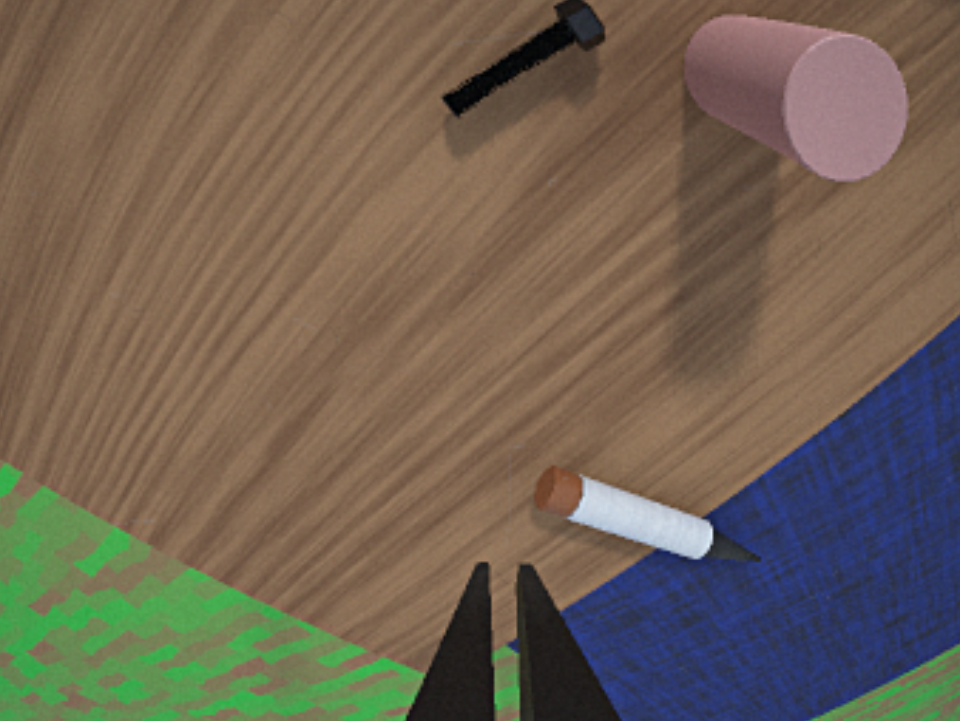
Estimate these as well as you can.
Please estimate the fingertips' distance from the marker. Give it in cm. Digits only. 12.5
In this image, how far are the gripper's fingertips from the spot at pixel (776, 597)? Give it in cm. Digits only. 24.4
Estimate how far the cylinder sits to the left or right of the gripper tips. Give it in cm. right 5.6
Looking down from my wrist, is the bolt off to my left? no
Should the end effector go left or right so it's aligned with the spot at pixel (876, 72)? right
